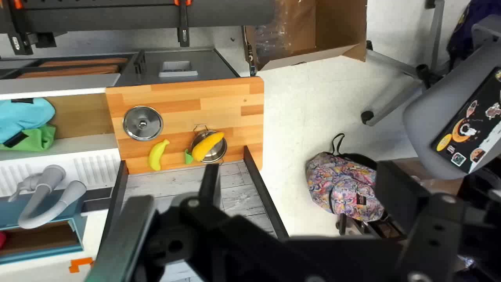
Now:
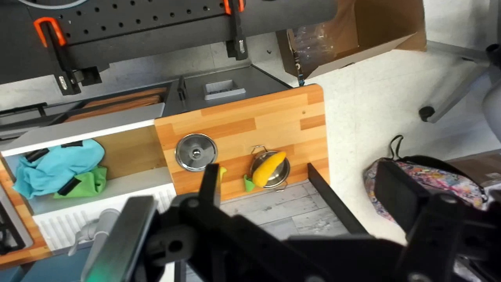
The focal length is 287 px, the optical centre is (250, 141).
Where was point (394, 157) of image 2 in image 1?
[334, 152]
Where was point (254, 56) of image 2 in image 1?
[217, 41]
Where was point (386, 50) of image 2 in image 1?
[334, 55]
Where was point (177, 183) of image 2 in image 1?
[122, 149]
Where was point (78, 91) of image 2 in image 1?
[30, 52]
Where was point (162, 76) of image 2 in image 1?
[125, 47]
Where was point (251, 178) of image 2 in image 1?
[191, 152]
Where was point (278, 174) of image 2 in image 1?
[216, 152]
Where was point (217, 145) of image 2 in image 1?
[163, 119]
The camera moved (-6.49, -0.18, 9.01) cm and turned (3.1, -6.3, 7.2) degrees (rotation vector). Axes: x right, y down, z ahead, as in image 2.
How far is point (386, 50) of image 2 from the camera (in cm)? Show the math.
Same point in image 1: (334, 55)
Lens distortion: small
With the camera's turn undone = (334, 55) rotated by (-3.1, 6.3, -7.2) degrees = (357, 57)
Shift in x = 357 − 386 = -29 px
Pixels from centre = 357 − 250 = 107 px
Depth = (focal length × move right − pixels from centre × move ahead) ÷ shift = (287 × (-6.49) − 107 × 9.01) ÷ (-29) = (-1862.63 − 964.07) ÷ (-29) = -2826.7 ÷ (-29) = 97.5 cm
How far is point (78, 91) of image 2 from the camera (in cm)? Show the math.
Same point in image 1: (30, 52)
Lens distortion: small
With the camera's turn undone = (30, 52) rotated by (-3.1, 6.3, -7.2) degrees = (71, 98)
Shift in x = 71 − 78 = -7 px, too small to triangulate
Depth by eye ≈ 40.2 cm
